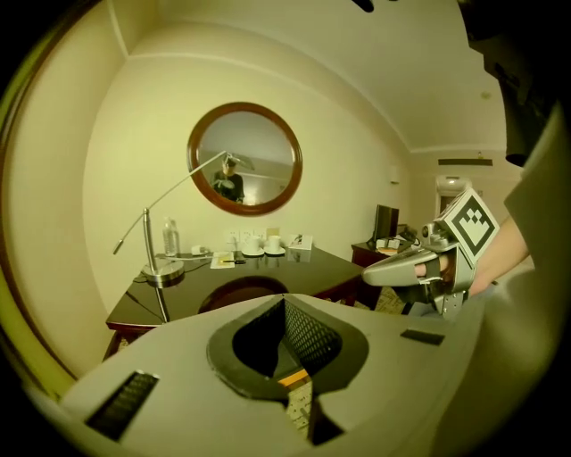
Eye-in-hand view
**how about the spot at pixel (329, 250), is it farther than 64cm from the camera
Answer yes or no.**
yes

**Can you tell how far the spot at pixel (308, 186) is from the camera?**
That's 107.2cm.

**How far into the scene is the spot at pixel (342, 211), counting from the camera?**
Approximately 130.2cm.

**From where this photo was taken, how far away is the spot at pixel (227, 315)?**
That's 7.7cm.

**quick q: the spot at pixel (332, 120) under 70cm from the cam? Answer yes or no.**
no

